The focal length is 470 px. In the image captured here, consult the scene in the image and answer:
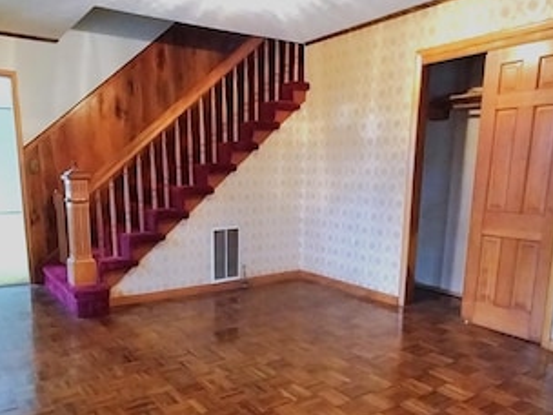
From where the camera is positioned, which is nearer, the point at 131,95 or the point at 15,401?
the point at 15,401

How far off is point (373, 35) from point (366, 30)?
0.11m

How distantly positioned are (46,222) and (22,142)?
2.67 feet

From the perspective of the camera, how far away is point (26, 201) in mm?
4327

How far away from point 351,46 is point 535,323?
2.74m

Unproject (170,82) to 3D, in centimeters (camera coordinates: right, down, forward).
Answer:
(-125, -139, 536)

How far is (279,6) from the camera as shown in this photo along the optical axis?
12.3 ft

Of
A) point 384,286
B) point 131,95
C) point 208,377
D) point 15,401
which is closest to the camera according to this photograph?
point 15,401

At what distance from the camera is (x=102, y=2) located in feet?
11.6

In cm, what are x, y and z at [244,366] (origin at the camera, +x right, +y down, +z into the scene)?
(-21, 99, 281)

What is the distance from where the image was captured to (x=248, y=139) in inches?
181

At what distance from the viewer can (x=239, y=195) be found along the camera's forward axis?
454 cm

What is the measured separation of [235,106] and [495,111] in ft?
7.41

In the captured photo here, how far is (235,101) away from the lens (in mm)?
4668

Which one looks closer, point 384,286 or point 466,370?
point 466,370

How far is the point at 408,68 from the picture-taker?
4019 mm

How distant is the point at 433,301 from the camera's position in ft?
14.2

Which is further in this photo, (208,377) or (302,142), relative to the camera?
(302,142)

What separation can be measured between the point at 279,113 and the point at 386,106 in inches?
42.6

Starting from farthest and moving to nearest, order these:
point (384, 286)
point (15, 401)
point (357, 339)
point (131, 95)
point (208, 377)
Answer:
point (131, 95) > point (384, 286) > point (357, 339) > point (208, 377) > point (15, 401)

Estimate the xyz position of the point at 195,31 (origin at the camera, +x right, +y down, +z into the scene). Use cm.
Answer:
(-96, -197, 544)

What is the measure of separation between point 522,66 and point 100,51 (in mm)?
3809

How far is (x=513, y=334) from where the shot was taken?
3.46 m
